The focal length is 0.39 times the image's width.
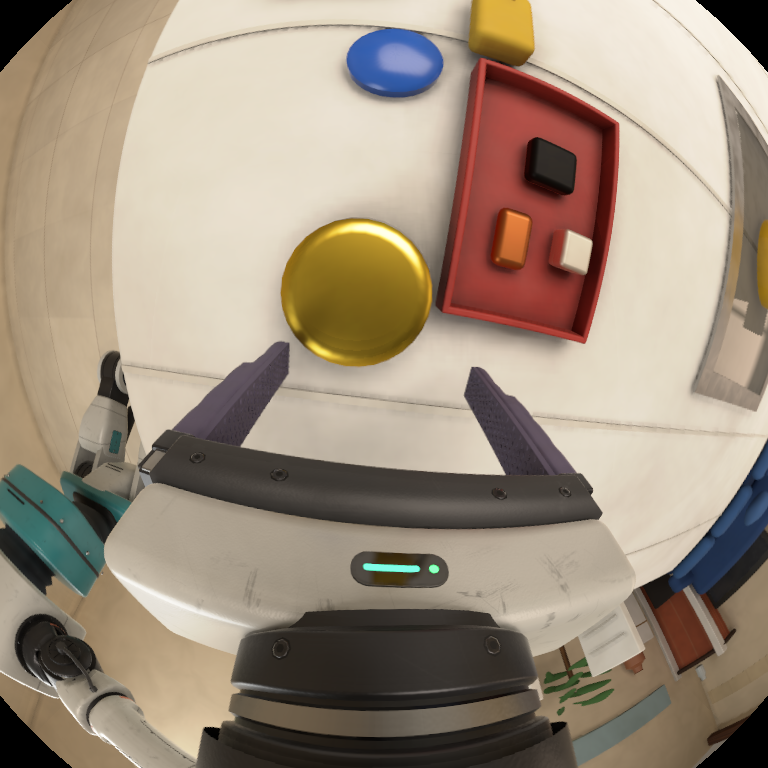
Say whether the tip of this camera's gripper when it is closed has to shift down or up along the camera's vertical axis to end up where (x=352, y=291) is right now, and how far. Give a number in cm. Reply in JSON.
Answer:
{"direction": "up", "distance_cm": 4.6}

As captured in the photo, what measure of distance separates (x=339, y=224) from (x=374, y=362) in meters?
0.091

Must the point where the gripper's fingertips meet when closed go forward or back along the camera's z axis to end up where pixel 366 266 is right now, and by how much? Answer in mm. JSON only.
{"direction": "back", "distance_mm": 41}

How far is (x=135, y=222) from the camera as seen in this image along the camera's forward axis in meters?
0.182

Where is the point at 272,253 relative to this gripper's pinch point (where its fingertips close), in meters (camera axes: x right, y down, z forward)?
(-0.085, -0.093, 0.001)

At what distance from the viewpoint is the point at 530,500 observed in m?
0.072

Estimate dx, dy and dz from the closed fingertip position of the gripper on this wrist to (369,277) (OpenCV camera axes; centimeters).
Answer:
(-0.6, -5.3, -3.8)

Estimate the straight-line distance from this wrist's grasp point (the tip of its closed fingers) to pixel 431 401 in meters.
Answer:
0.079

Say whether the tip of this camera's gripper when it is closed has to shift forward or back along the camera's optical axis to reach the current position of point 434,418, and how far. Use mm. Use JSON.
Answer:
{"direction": "forward", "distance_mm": 67}

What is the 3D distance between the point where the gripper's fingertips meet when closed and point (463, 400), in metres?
0.100

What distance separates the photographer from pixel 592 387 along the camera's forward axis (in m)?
0.265

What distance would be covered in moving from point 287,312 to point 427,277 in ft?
0.295

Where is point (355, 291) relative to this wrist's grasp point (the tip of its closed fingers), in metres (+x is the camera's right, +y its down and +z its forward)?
(-0.014, -0.046, -0.034)

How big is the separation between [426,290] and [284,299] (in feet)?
0.290

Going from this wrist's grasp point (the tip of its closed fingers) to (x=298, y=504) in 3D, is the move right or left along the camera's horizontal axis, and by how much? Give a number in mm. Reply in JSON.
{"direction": "left", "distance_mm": 16}

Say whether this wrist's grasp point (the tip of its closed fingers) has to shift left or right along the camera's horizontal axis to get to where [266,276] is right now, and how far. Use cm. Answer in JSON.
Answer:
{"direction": "left", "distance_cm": 9.2}

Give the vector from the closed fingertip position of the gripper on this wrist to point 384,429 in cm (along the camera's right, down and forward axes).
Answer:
(0.3, 5.3, 7.1)

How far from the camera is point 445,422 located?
277mm

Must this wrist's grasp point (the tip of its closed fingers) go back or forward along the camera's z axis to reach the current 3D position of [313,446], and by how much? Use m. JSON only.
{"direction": "forward", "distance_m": 0.078}

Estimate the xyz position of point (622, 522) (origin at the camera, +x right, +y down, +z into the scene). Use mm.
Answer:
(447, 260, 389)
